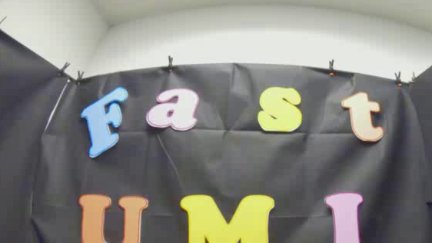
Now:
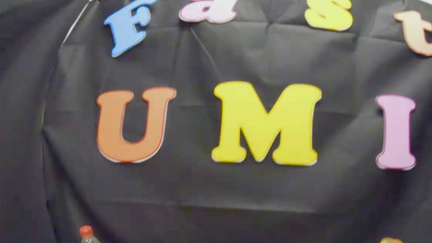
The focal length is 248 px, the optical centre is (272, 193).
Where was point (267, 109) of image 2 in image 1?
[227, 220]
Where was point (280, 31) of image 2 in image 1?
[235, 139]
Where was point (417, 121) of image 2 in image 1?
[366, 211]
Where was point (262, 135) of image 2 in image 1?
out of view
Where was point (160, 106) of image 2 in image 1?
[135, 214]
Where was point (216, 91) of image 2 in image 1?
[182, 203]
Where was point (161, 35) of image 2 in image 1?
[131, 140]
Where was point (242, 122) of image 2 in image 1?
[206, 232]
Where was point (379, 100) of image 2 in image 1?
[328, 200]
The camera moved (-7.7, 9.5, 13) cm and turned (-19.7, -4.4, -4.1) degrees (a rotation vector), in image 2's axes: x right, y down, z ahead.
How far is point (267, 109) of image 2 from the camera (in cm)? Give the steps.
Same point in image 1: (227, 220)
Lens distortion: too large to triangulate
Depth ≈ 75.9 cm
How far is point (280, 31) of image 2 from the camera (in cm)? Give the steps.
Same point in image 1: (235, 139)
Lens distortion: too large to triangulate
Depth ≈ 69.5 cm
